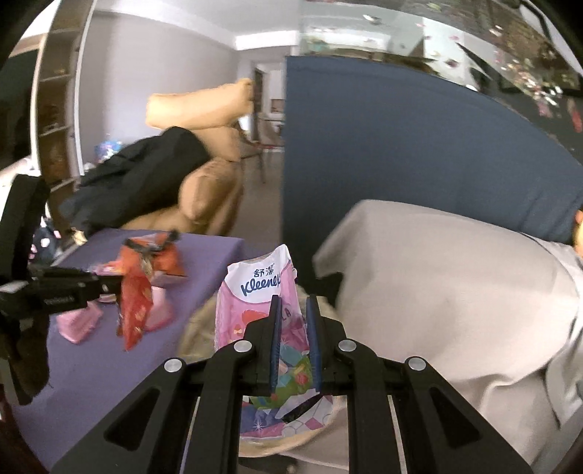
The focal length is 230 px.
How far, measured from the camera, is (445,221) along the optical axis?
0.946 ft

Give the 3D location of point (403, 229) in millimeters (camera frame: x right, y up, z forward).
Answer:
(144, 11, 268)

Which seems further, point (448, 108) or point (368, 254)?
point (448, 108)

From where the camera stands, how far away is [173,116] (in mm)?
984

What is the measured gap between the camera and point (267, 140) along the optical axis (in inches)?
130.16

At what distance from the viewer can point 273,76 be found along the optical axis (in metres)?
4.645

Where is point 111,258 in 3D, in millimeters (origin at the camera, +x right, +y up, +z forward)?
(-437, -48, 424)

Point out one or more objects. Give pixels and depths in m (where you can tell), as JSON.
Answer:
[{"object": "wrapper", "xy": [134, 311]}, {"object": "bag", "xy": [196, 330], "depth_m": 0.279}, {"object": "pack", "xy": [259, 293], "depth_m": 0.146}]

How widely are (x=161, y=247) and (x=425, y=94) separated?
551 millimetres

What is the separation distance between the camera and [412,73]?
0.287m

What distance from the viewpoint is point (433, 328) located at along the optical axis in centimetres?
19.7

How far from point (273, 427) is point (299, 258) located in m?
0.448

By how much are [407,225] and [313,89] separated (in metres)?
0.287

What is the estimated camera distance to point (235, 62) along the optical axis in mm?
3509

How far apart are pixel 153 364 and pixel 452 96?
637mm

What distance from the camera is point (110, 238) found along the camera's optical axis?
20.20 inches

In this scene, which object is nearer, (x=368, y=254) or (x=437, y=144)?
(x=368, y=254)

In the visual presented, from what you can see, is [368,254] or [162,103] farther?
[162,103]
